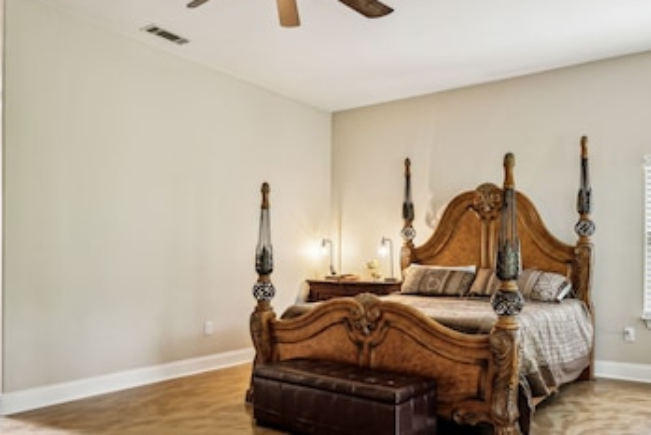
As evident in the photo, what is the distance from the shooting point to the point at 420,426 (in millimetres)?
3039

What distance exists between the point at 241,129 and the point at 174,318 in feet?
6.94

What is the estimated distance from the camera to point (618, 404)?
3909 millimetres

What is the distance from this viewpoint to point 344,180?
699 cm

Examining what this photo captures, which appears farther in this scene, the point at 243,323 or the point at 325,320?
the point at 243,323

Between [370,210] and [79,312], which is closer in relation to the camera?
[79,312]

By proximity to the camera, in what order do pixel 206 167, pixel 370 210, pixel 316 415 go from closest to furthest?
pixel 316 415, pixel 206 167, pixel 370 210

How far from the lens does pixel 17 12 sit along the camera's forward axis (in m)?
4.30

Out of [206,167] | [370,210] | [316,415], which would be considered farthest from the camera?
[370,210]

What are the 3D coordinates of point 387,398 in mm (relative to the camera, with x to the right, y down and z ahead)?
(345, 1005, 2903)

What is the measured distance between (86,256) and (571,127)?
4543 millimetres

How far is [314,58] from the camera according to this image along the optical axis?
17.5ft

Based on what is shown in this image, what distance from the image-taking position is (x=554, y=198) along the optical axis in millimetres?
5228

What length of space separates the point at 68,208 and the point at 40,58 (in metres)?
1.12

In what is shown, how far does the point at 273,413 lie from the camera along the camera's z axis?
3463mm

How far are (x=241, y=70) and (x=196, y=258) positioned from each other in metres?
1.97

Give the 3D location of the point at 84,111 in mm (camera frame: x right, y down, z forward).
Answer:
(-1919, -834, 4659)

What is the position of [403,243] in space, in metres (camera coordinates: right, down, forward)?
(0.90, 0.31, 6.08)

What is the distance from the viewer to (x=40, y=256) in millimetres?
4280

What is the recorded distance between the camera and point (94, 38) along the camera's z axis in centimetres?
477

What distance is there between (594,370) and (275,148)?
4.10 meters

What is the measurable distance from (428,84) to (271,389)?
152 inches

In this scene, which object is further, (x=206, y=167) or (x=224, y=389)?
(x=206, y=167)
